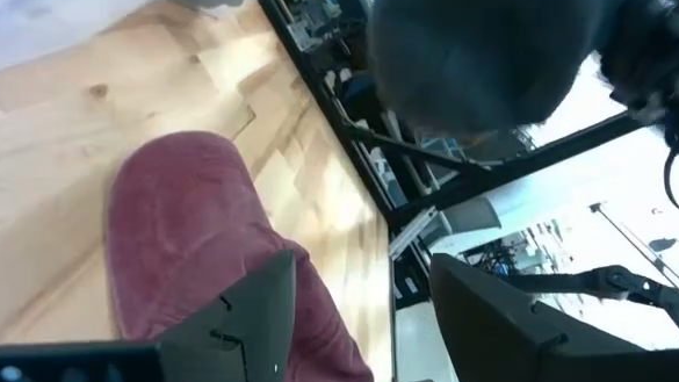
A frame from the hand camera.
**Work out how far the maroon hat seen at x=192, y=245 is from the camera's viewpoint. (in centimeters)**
~24.5 cm

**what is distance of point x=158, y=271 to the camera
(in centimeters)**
~22.6 cm

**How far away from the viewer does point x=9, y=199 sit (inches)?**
~7.0 in

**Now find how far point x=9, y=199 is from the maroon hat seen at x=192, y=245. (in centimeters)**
~9.7 cm

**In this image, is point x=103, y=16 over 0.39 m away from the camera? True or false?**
False

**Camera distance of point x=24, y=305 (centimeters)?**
~16.4 cm

